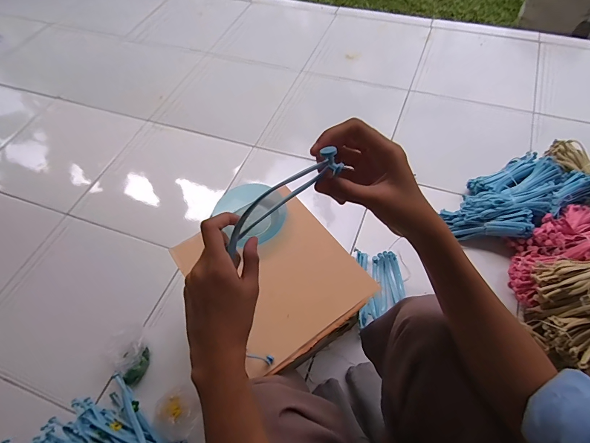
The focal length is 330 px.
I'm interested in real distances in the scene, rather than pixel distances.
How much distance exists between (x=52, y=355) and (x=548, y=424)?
37.41 inches

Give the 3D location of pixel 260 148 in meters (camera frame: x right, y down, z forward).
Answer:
(-0.099, -0.218, 1.031)

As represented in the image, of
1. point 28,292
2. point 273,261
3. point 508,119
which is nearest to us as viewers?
point 273,261

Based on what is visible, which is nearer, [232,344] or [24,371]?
[232,344]

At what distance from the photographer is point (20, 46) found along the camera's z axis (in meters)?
1.495

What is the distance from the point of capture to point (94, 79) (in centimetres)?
129.9

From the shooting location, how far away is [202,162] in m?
1.130

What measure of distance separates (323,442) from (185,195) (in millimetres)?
920

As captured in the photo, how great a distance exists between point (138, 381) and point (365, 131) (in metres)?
0.707

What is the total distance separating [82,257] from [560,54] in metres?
1.662

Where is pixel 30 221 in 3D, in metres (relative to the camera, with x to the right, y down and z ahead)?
(-0.947, 0.006, 1.289)

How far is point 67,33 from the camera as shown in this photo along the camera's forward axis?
152.0 cm

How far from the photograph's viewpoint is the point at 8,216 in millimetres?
1236

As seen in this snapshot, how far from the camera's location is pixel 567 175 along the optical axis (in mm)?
802

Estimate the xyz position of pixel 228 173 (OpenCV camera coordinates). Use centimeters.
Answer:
(-21.1, -15.0, 110.9)

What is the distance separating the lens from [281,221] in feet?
1.915

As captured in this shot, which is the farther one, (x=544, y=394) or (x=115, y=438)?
(x=115, y=438)

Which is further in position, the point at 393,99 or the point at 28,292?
the point at 393,99

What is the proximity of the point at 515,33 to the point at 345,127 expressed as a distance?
4.252 feet

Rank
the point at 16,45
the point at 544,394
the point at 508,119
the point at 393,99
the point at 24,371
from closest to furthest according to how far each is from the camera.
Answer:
the point at 544,394, the point at 24,371, the point at 508,119, the point at 393,99, the point at 16,45

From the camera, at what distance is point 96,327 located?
0.829 metres

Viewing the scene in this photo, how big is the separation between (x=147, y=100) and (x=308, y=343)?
3.522 ft

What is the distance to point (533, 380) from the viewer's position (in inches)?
10.42
